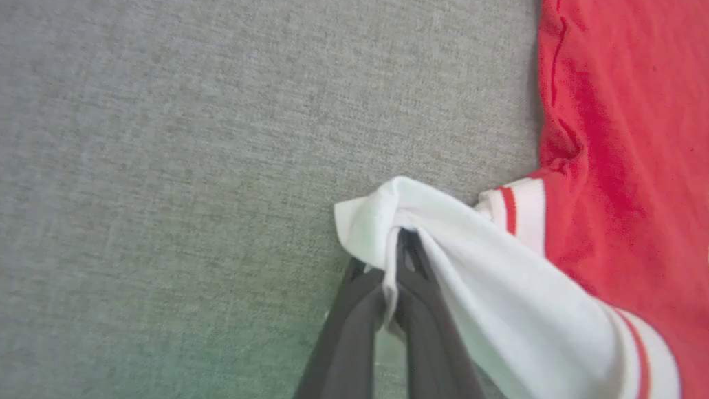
Determine the distance from the point at <348, 297> to the point at <127, 386>.
(1) 317 millimetres
(2) 148 millimetres
(3) 680 millimetres
(4) 69 millimetres
Answer: 4
What distance separates the point at <596, 83> from the point at <331, 353>?
(1) 134 millimetres
(2) 234 millimetres
(3) 77 millimetres
Answer: 1
I want the depth gap: how far behind the point at <437, 203> is the point at <662, 13>?
(1) 34 millimetres
(2) 48 millimetres
(3) 24 millimetres
Answer: 2
Give me the range from the camera to the point at <348, 297>.
(1) 33 millimetres
(2) 73 millimetres
Answer: 2
Could you tell me how far apart the point at <437, 203> and the point at <197, 100> really are?
(1) 24 millimetres
(2) 140 millimetres
(3) 43 millimetres
(4) 78 millimetres
Answer: 4
